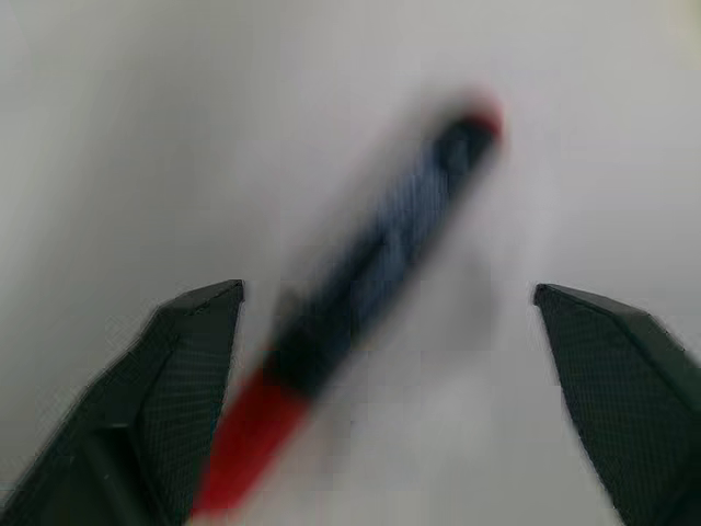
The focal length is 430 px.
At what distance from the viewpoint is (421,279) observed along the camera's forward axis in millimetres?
126

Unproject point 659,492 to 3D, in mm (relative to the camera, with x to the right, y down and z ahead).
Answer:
(46, 33, 62)

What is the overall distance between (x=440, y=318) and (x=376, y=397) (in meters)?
0.03

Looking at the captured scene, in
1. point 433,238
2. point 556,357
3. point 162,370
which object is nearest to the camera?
point 162,370

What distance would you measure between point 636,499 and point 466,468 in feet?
0.15

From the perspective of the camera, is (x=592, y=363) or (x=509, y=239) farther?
(x=509, y=239)

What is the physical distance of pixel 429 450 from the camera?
111 mm

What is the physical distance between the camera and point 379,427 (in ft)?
0.37

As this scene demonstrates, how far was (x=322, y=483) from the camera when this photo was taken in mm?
109

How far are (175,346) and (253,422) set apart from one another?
0.145 ft

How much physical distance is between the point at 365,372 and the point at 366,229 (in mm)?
39

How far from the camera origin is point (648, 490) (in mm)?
64

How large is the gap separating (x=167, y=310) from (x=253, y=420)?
42 millimetres

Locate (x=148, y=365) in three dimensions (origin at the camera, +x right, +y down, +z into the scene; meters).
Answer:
(-0.029, 0.015, 0.064)

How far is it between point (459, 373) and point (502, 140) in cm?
7.6

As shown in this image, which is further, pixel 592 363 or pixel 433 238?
pixel 433 238

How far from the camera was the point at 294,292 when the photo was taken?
125 mm

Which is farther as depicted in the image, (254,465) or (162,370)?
(254,465)

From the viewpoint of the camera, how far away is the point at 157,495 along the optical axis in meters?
0.06

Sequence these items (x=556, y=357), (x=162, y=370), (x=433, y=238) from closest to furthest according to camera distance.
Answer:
(x=162, y=370)
(x=556, y=357)
(x=433, y=238)

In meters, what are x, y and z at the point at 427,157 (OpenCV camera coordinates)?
(0.024, -0.030, 0.125)

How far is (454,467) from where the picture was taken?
10.9cm

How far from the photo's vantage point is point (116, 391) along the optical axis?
0.06m
